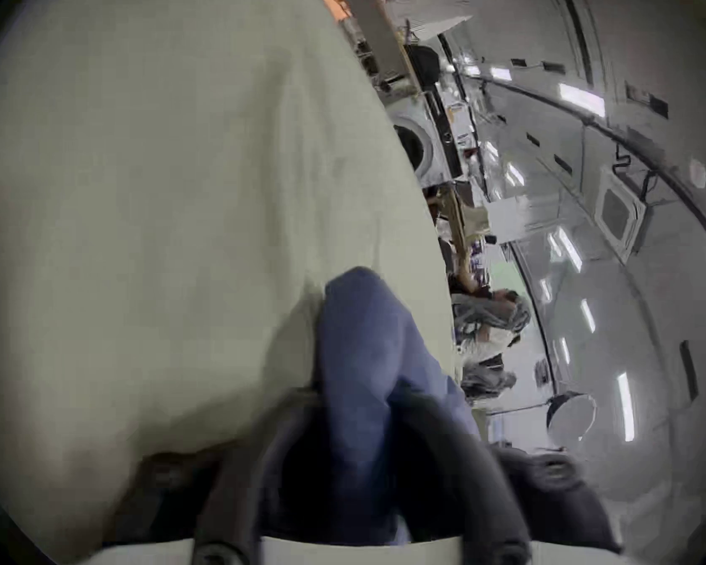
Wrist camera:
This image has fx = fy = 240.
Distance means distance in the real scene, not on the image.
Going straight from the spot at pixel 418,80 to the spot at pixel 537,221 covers 6.7 m.
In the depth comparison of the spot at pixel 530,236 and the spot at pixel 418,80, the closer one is the spot at pixel 418,80.
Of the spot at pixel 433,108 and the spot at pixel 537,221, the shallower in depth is the spot at pixel 433,108.
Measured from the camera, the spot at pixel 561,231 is 5.0 m away.
